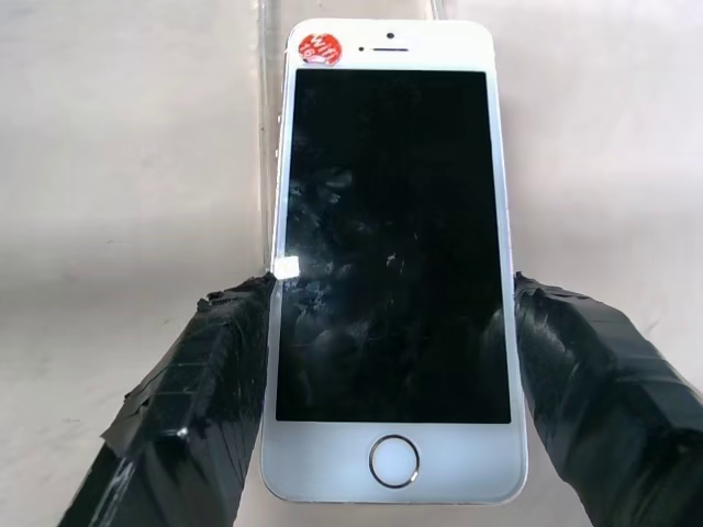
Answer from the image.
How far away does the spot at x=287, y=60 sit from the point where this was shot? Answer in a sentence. The spot at x=287, y=60 is at a depth of 11.7 cm.
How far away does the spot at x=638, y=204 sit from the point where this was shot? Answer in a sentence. The spot at x=638, y=204 is at a depth of 12.6 cm.
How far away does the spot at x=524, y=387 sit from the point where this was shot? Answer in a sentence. The spot at x=524, y=387 is at a depth of 9.3 cm.
